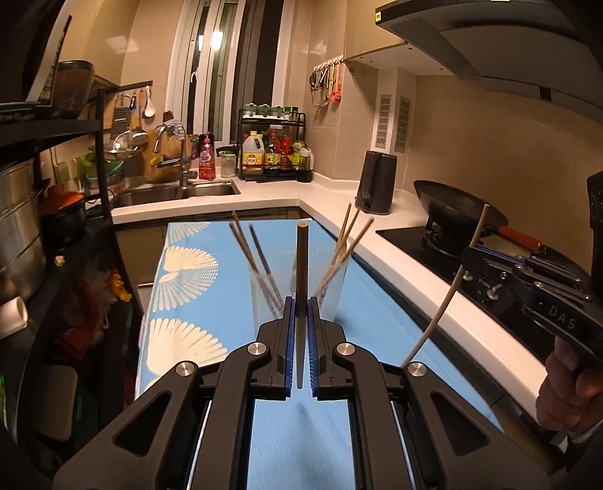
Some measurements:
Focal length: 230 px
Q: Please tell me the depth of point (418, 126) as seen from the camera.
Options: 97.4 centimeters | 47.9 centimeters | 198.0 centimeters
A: 97.4 centimeters
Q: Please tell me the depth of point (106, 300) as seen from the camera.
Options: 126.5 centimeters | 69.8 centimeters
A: 69.8 centimeters
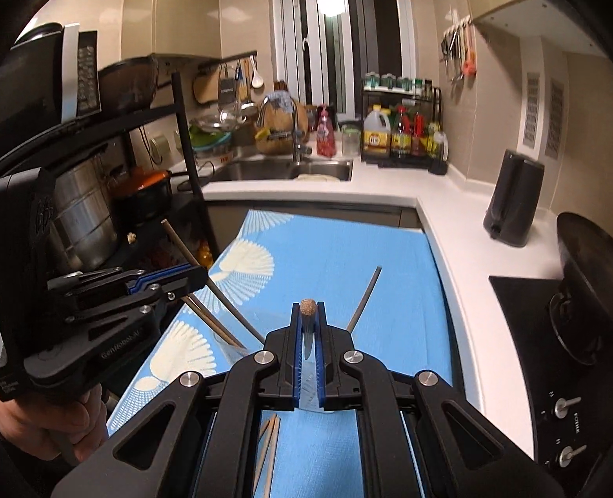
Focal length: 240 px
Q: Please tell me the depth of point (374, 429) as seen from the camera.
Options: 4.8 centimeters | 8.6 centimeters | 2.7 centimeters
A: 4.8 centimeters
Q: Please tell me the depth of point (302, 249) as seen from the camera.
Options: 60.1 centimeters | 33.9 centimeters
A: 60.1 centimeters
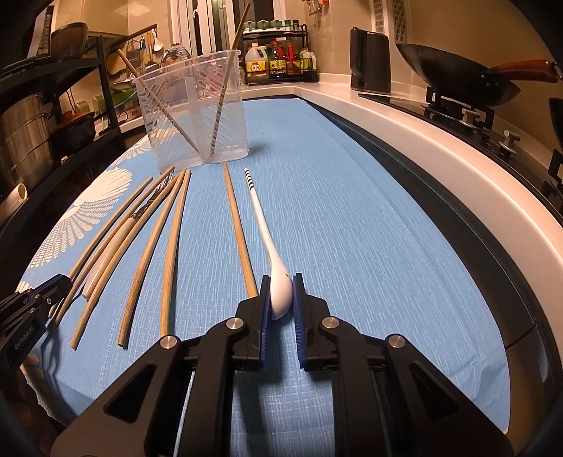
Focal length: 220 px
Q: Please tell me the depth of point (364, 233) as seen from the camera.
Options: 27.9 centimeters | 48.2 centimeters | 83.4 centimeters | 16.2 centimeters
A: 16.2 centimeters
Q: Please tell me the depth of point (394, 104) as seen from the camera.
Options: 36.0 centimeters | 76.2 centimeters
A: 36.0 centimeters
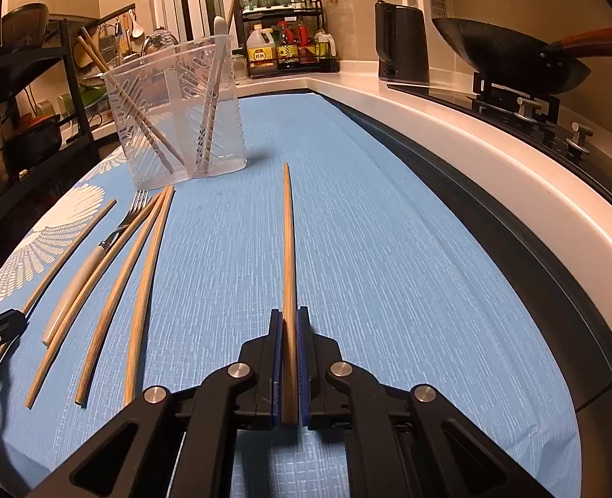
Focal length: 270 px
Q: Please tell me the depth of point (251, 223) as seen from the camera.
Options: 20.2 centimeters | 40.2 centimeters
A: 20.2 centimeters
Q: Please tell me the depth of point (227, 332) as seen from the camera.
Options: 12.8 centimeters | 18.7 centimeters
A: 12.8 centimeters
